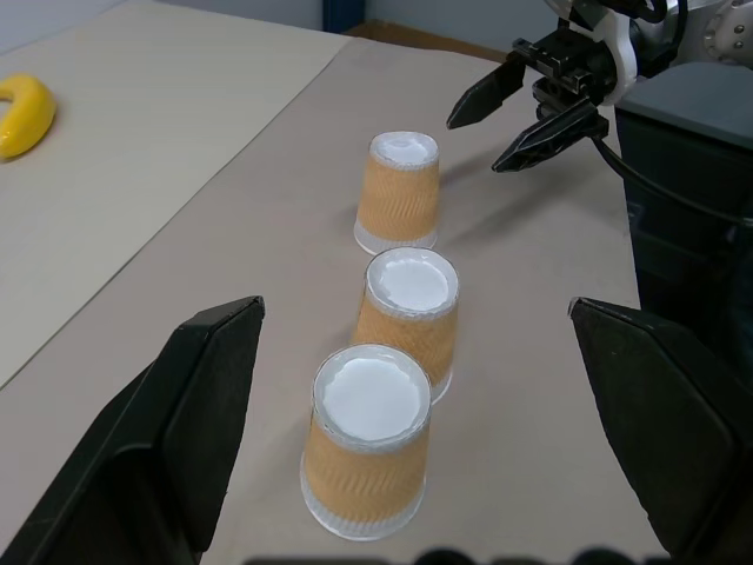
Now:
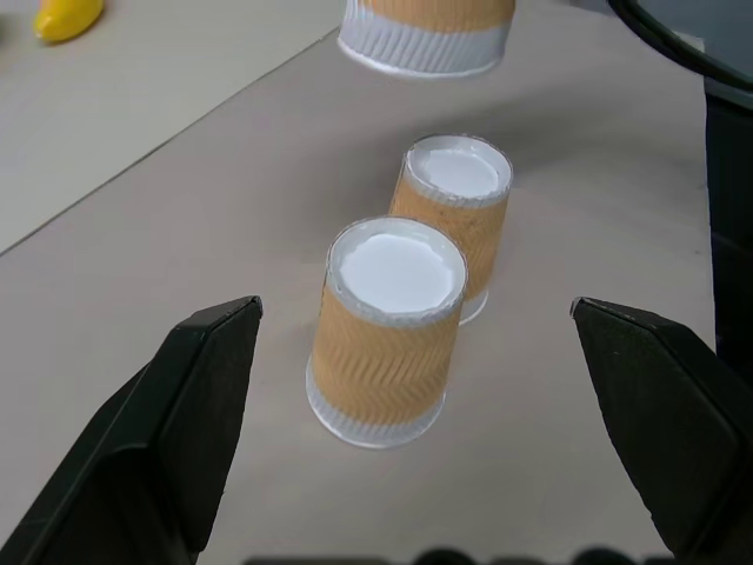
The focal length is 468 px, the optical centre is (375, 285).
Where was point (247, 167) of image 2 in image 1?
[216, 271]
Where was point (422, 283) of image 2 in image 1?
[395, 405]
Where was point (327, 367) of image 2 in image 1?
[320, 482]
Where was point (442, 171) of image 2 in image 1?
[399, 284]
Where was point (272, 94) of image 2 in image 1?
[229, 189]
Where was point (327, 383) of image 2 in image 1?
[322, 493]
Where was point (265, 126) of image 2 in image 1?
[227, 225]
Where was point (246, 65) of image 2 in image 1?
[200, 160]
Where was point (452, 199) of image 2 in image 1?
[410, 315]
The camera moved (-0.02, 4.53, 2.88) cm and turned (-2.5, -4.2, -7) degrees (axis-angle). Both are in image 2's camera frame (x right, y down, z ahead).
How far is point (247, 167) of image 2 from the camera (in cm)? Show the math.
In image 1: (216, 271)
Lens distortion: small
Without the rotation = (216, 271) rotated by (2.5, 4.2, 7) degrees = (257, 234)
Shift in y = 234 − 167 = 67 px
Pixels from centre = 234 − 285 = -51 px
Depth = (focal length × move down − pixels from centre × move ahead) / shift = (468 × 4.53 − (-51) × 2.88) / 67 = (2120.04 − (-146.88)) / 67 = 2266.92 / 67 = 33.8 cm
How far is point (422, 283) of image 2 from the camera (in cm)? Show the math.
In image 1: (395, 405)
Lens distortion: small
Without the rotation = (395, 405) rotated by (2.5, 4.2, 7) degrees = (416, 388)
Shift in y = 388 − 283 = 105 px
Pixels from centre = 388 − 285 = 103 px
Depth = (focal length × move down − pixels from centre × move ahead) / shift = (468 × 4.53 − 103 × 2.88) / 105 = (2120.04 − 296.64) / 105 = 1823.4 / 105 = 17.4 cm
